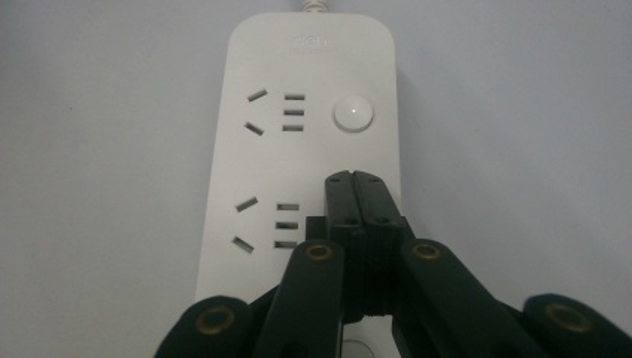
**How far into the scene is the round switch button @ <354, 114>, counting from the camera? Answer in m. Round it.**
0.12

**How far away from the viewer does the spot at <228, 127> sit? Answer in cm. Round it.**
12

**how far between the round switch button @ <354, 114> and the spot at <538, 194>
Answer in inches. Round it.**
4

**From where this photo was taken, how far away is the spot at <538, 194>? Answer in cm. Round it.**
14

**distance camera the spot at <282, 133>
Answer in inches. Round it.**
5

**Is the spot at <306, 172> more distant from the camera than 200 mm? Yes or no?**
no

